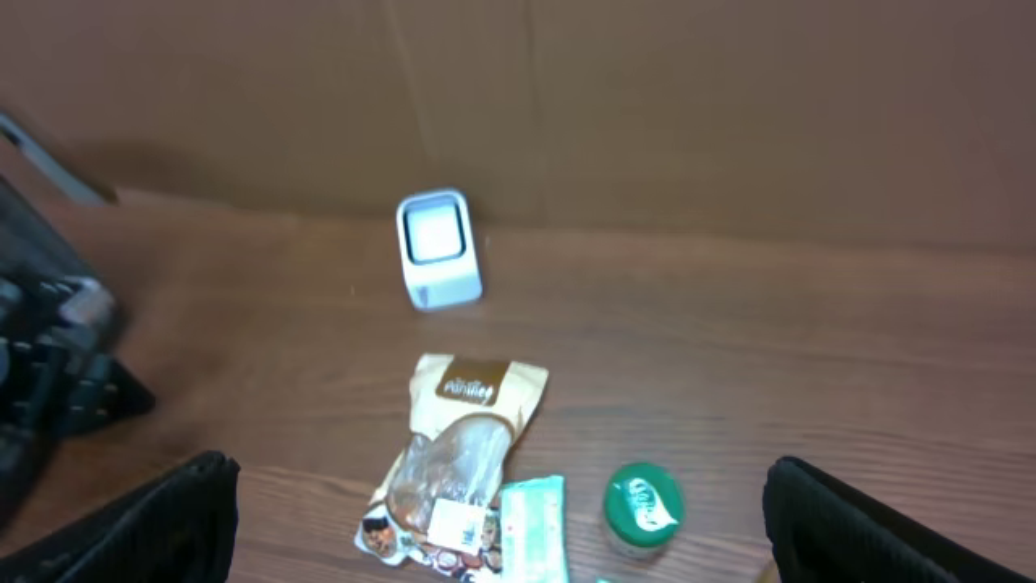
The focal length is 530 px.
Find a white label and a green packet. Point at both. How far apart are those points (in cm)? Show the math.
White label: at (455, 528), depth ≈ 48.3 cm
Green packet: at (530, 499), depth ≈ 50.5 cm
Gap in the image plane ≈ 7.2 cm
Depth gap = 50.5 - 48.3 = 2.2 cm
Total distance = √(gap in the image plane² + depth gap²) = √(7.2² + 2.2²) = 7.5 cm
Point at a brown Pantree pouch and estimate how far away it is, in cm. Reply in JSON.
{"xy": [473, 395], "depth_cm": 56.3}
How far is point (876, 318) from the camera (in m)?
0.60
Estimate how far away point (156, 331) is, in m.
0.71
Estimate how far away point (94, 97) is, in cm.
70.4
